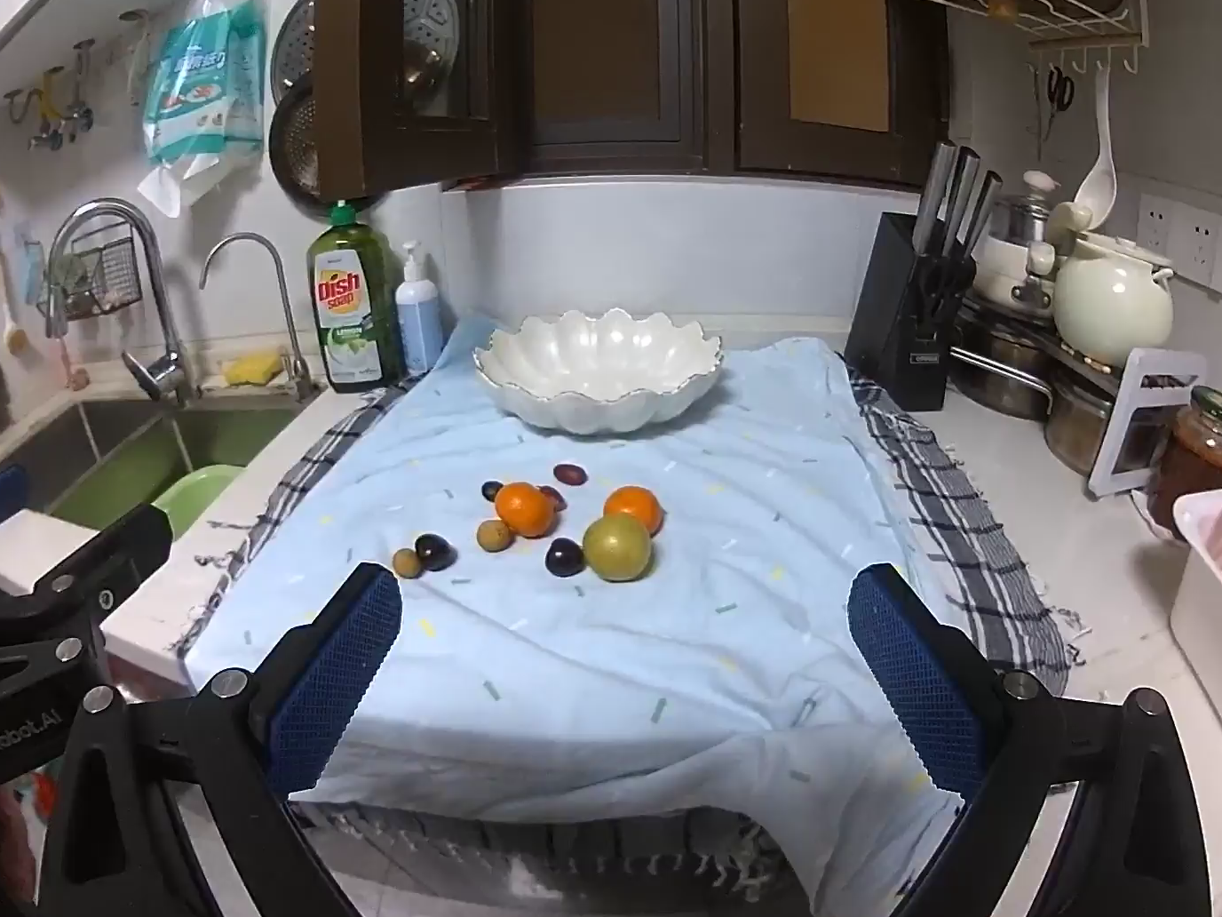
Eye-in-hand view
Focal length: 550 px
Considering the location of the dark checked fringed cloth located at 964,501, what displacement along the camera's left/right, up/down and forward/back would the pale blue speckled cloth located at 617,681 need to reach it? Measure in mm. right by 327 millimetres; up by 70 millimetres; forward by 150 millimetres
In the picture, would the large yellow-green round fruit located at 617,547 be moved right or left to get to the green dish-soap bottle? left
Which way should someone move the black knife block located at 916,316 so it appears centred left-to-right in the photo, with the camera unchanged? left
To get to the green dish-soap bottle, must the white scalloped ceramic bowl located at 600,368 move right or left in the picture? left
Toward which side of the frame must the bright orange tangerine be moved to get to the black knife block located at 916,316? Say left or right. right
Is the measured width of the large yellow-green round fruit located at 617,547 above 20 millimetres? yes
With respect to the dark purple plum, is the black knife block located at 916,316 on the right or the left as seen in the photo? right
If someone slid the dark checked fringed cloth located at 964,501 over to the green dish-soap bottle, would it travel up or down in the frame? up
